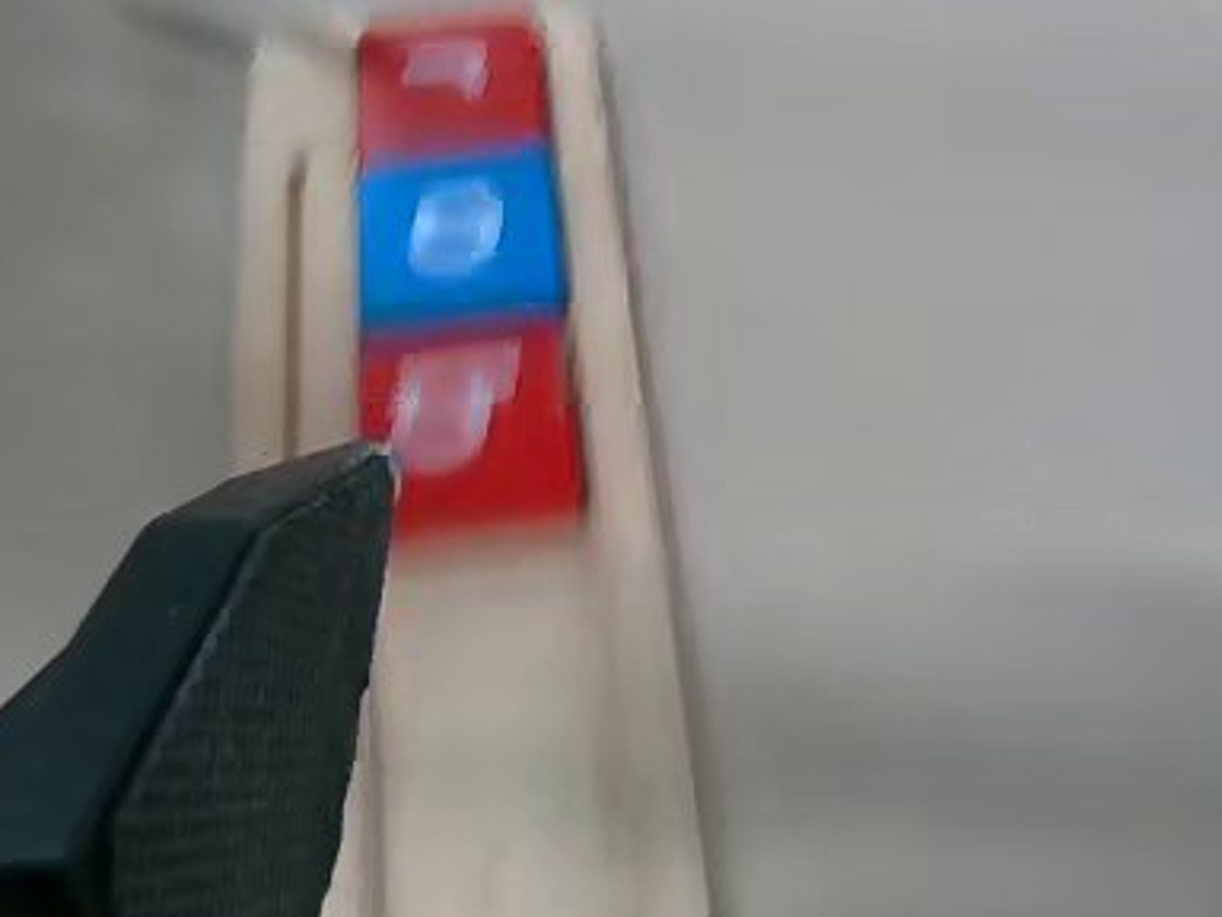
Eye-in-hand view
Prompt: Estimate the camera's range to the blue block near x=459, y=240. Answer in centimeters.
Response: 19.7 cm.

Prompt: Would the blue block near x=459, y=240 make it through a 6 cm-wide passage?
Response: Yes.

